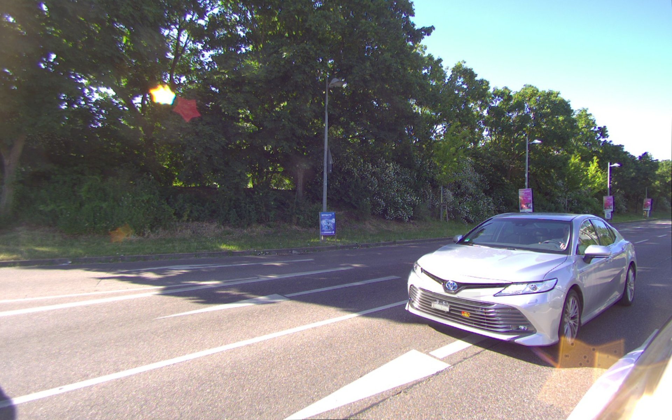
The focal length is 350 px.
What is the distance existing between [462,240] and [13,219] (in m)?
13.5

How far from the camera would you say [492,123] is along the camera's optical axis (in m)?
28.0

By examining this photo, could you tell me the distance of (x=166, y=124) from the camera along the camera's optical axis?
1141cm

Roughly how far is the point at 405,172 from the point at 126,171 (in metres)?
16.3

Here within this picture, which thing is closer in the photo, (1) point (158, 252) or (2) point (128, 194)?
(1) point (158, 252)

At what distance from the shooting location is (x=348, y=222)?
707 inches

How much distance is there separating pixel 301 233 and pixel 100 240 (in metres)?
7.24

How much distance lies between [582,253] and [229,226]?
12.1 meters

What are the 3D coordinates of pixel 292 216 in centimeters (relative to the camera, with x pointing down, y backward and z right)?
(46, -1580, -179)

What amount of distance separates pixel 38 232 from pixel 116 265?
165 inches

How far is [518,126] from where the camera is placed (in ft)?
90.5

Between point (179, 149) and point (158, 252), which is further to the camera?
point (179, 149)

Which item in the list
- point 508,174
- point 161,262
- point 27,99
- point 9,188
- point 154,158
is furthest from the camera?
point 508,174

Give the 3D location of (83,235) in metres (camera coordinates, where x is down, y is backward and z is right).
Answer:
(0.91, -11.35, -8.09)

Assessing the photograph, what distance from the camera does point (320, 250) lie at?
40.5ft

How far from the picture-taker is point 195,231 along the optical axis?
13.2 metres

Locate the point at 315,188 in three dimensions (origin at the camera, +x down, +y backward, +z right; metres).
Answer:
(-0.91, -18.76, -0.88)

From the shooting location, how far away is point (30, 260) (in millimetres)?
8695

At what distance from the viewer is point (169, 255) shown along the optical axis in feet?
32.9

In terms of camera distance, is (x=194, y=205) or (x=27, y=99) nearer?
(x=27, y=99)

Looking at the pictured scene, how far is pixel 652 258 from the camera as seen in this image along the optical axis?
1045cm

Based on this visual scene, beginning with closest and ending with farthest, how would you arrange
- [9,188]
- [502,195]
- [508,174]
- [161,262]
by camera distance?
1. [161,262]
2. [9,188]
3. [502,195]
4. [508,174]

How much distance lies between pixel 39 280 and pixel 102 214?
5.43m
